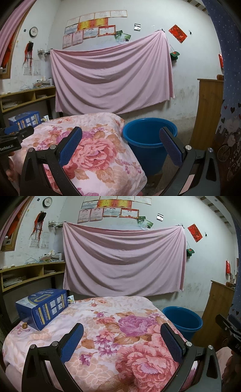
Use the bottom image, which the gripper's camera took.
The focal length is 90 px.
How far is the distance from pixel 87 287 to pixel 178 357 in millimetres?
1217

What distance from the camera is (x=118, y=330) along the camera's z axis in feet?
0.757

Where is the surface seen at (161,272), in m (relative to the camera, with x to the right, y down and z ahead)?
(0.557, -0.347, 1.164)

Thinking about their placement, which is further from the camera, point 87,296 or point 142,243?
point 87,296

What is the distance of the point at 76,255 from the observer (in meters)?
1.031

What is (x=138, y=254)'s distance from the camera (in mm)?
1101

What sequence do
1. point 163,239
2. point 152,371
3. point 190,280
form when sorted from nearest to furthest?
1. point 152,371
2. point 163,239
3. point 190,280

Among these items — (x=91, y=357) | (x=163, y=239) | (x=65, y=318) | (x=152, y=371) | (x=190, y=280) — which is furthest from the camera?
(x=190, y=280)

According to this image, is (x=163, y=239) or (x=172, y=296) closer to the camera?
(x=163, y=239)

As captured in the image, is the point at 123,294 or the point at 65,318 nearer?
the point at 65,318

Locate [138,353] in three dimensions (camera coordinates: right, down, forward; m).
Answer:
(0.035, 0.113, 0.162)

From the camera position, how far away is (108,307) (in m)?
0.407

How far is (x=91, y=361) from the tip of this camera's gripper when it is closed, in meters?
0.099

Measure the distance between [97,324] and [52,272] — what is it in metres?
1.058

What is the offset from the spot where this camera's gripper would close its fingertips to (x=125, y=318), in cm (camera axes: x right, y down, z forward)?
(1.6, 3.4, 16.7)

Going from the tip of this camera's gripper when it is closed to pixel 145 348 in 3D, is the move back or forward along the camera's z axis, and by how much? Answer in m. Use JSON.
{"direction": "forward", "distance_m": 0.042}

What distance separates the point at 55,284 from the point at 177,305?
212.5 centimetres

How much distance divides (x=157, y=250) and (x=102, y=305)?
44.29 inches

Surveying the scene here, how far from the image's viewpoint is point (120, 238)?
102.3 cm

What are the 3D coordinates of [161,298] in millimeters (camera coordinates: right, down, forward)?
(638, 10, 1363)

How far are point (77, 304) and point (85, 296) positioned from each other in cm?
100.4

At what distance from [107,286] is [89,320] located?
3.111ft

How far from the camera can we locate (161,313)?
1.167 feet

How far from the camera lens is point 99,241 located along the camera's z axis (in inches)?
40.39

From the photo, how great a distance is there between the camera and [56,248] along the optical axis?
1.037 meters

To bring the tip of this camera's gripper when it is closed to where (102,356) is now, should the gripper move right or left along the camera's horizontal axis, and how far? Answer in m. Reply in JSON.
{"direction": "left", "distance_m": 0.035}

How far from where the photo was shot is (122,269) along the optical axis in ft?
3.833
